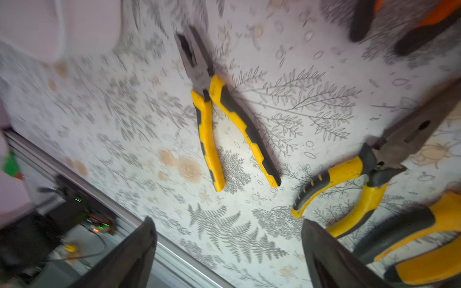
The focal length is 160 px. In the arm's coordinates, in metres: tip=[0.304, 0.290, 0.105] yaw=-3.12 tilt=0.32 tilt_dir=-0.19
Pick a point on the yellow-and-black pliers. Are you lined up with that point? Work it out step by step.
Yellow-and-black pliers: at (378, 160)
Going straight down, the gripper lands at: (253, 159)
Offset right in the picture ~ 0.102 m
Offset up in the picture ~ 0.019 m
Picture right, in the arm's axes = (cos(yaw), sin(yaw)) = (cos(-3.12), sin(-3.12)) = (-1.000, -0.022)
Picture up, in the arm's axes = (-sin(yaw), cos(yaw)) = (0.022, -1.000)
Move = offset right * picture right + offset up * picture up = 0.102 * (-1.000, -0.022) + 0.019 * (0.022, -1.000) = (-0.102, -0.021) m
Goal = tip + move = (0.304, 0.290) + (-0.102, -0.021) = (0.202, 0.269) m
Length of the move = sqrt((-0.102)**2 + (-0.021)**2) = 0.104 m
Lined up (within 0.02 m)? 0.104 >= 0.02, so no
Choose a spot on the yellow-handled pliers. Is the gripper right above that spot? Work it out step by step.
Yellow-handled pliers: at (210, 89)
Going straight down, the gripper lands at: (253, 159)
Offset right in the picture ~ -0.049 m
Offset up in the picture ~ 0.065 m
Picture right, in the arm's axes = (cos(yaw), sin(yaw)) = (cos(-3.12), sin(-3.12)) = (-1.000, -0.022)
Picture up, in the arm's axes = (-sin(yaw), cos(yaw)) = (0.022, -1.000)
Move = offset right * picture right + offset up * picture up = -0.049 * (-1.000, -0.022) + 0.065 * (0.022, -1.000) = (0.050, -0.064) m
Goal = tip + move = (0.304, 0.290) + (0.050, -0.064) = (0.354, 0.226) m
Length of the move = sqrt(0.050**2 + (-0.064)**2) = 0.081 m
Lined up (within 0.02 m)? 0.081 >= 0.02, so no
